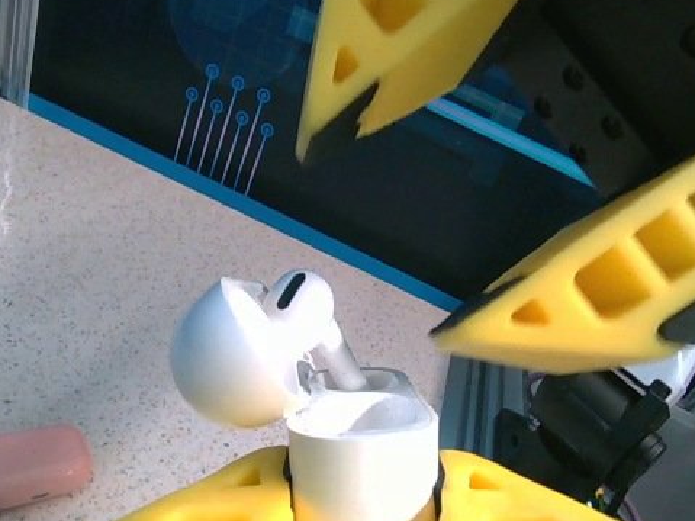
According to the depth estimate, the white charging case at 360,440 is 69 millimetres from the camera.
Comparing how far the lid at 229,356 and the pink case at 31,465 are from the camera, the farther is the pink case.
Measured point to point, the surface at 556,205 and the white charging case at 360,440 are 662 millimetres apart.
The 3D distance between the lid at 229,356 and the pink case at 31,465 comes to 307 millimetres.
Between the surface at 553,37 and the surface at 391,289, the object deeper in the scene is the surface at 391,289.
